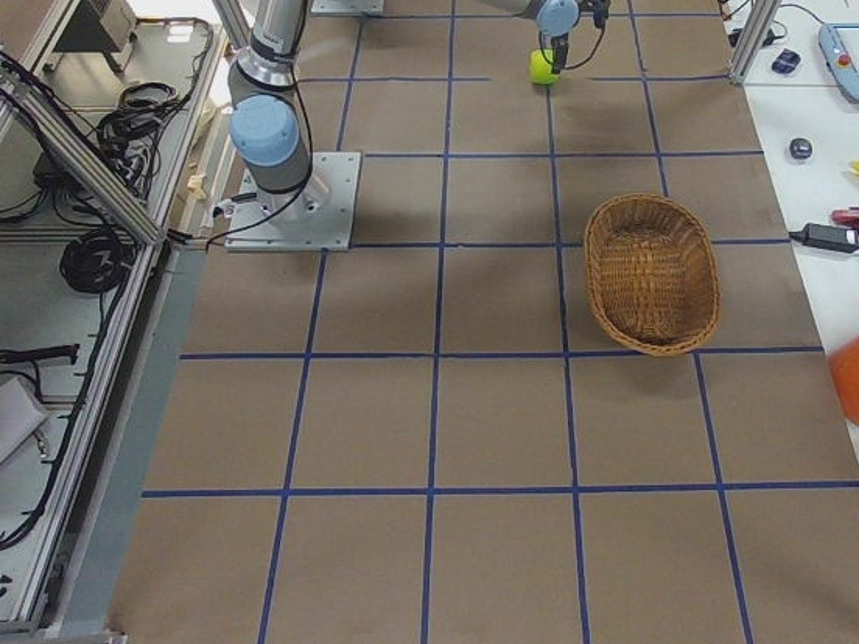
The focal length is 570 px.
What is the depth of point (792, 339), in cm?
106.9
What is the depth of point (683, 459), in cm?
96.7
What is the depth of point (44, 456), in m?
1.614
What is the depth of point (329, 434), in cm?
99.2
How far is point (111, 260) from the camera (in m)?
1.883
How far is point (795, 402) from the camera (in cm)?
101.0
